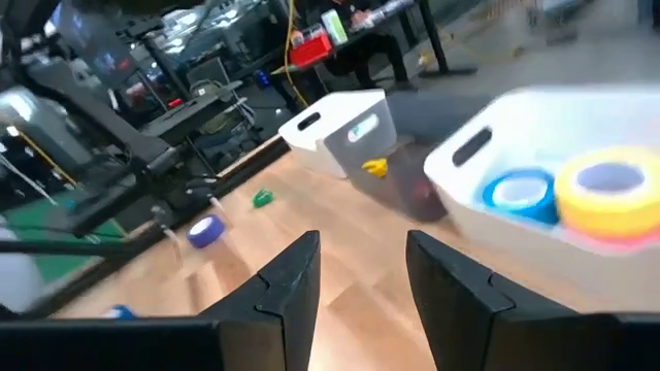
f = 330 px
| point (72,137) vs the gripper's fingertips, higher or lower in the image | Higher |
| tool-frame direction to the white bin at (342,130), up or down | Down |
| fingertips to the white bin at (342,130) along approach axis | 38.4 centimeters |
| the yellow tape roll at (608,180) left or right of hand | Right |
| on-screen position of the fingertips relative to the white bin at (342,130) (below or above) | Below |
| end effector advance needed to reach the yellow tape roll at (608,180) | 10.9 centimeters |
